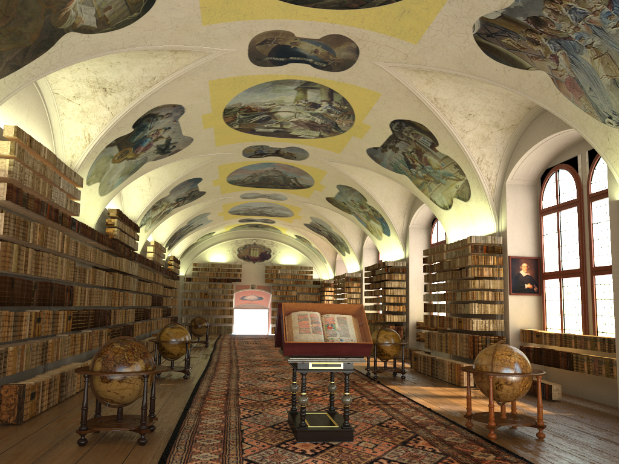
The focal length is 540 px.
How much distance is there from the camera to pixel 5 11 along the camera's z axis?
285 inches

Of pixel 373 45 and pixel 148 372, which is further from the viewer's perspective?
pixel 373 45

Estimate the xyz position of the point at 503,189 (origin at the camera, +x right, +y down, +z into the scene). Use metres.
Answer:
(5.12, -1.41, 14.15)

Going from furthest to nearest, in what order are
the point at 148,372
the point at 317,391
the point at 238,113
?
the point at 238,113 → the point at 317,391 → the point at 148,372

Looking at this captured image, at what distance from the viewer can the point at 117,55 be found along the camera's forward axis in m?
10.8

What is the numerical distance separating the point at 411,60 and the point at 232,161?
1025cm

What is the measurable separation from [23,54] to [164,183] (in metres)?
11.8

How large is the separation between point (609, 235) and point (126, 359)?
9908 millimetres

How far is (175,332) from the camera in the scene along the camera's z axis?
14023 millimetres

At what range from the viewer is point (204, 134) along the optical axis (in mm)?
16365

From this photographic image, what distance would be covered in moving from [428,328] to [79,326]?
485 inches

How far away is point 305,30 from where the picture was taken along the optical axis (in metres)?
10.9

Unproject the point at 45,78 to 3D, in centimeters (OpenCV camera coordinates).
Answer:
(-553, -343, 1123)

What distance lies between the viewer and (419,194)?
17827 mm

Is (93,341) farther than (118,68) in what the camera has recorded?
Yes

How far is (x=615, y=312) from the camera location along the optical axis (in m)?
9.86

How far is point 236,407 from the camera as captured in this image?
1001 cm

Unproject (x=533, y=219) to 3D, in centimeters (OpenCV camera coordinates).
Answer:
(587, -61, 1405)

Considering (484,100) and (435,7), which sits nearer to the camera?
(435,7)

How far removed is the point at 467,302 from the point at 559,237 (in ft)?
12.2

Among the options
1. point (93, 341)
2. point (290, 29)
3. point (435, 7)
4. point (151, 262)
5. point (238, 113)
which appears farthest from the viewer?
point (151, 262)

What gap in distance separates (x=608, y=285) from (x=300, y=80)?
8.43 m

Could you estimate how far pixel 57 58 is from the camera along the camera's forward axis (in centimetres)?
893
